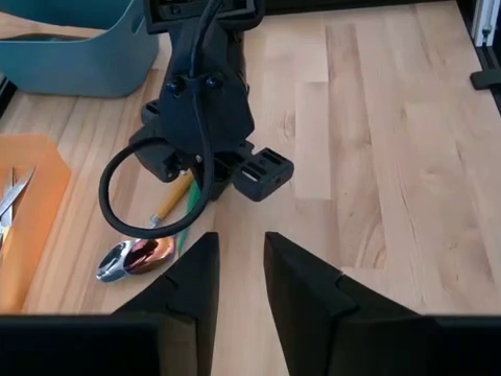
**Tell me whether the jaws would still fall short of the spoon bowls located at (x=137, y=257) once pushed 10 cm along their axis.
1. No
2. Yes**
2.

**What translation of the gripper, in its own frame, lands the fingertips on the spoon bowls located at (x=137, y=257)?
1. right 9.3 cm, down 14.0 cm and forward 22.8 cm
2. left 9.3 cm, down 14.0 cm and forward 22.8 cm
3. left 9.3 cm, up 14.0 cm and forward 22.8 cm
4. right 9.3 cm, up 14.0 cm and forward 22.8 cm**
2.

